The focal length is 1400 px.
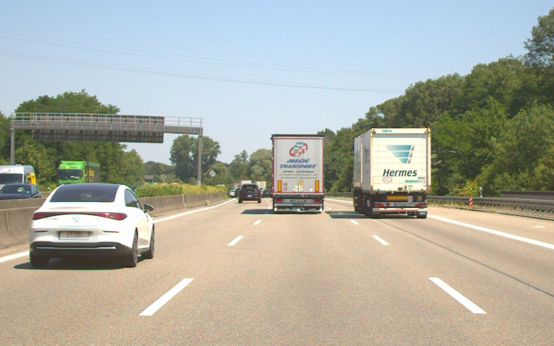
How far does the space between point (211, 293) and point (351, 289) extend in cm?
214

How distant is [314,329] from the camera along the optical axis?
596 inches

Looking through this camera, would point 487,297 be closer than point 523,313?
No

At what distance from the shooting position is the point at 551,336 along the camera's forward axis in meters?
14.4

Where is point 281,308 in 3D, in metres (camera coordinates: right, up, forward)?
(0.05, -1.71, 17.81)

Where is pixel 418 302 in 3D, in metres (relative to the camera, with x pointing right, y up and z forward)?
(1.89, -1.72, 18.63)

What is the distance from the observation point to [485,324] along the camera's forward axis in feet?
51.6

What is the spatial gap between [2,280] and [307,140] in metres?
45.0

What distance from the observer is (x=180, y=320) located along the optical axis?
16.2 m

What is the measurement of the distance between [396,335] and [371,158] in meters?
52.6

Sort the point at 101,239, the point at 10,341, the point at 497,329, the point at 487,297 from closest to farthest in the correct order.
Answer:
the point at 10,341 < the point at 497,329 < the point at 487,297 < the point at 101,239

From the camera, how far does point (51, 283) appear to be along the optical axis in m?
22.1

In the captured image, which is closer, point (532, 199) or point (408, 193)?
point (408, 193)

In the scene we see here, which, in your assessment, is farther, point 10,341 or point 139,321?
point 139,321

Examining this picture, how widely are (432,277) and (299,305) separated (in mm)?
6036

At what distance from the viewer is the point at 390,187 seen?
58.2 metres

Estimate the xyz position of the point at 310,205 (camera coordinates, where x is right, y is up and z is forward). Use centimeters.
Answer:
(161, -156, 6768)

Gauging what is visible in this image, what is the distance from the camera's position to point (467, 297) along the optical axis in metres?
19.3

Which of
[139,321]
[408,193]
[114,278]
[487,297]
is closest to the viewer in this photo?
[139,321]

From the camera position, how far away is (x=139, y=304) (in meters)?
18.3

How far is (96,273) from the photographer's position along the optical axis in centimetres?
2459

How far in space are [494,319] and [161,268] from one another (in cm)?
1109

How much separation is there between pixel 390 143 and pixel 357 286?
36983mm
